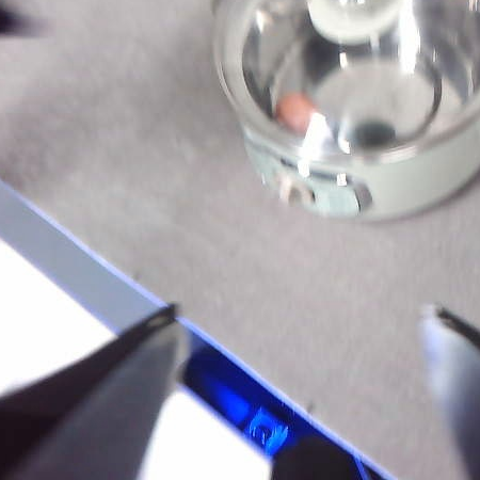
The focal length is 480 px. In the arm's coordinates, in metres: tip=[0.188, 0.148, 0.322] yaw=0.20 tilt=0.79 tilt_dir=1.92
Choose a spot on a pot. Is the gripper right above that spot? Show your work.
Pot: at (402, 187)
Where the gripper would land: (352, 395)
Gap right in the image ≈ 0.048 m
Gap up in the image ≈ 0.148 m
Image right, in the arm's axes = (cos(yaw), sin(yaw)) = (cos(0.20), sin(0.20)) = (0.980, 0.199)
Image up, in the arm's axes = (-sin(yaw), cos(yaw)) = (-0.199, 0.980)
Move = gap right · image right + gap up · image up = 0.048 · (0.980, 0.199) + 0.148 · (-0.199, 0.980) = (0.018, 0.155) m
Goal = tip + move = (0.188, 0.148) + (0.018, 0.155) = (0.206, 0.303) m
Length of the move = √(0.018² + 0.155²) = 0.156 m
Lined up (within 0.02 m)? 0.156 ≥ 0.02, so no
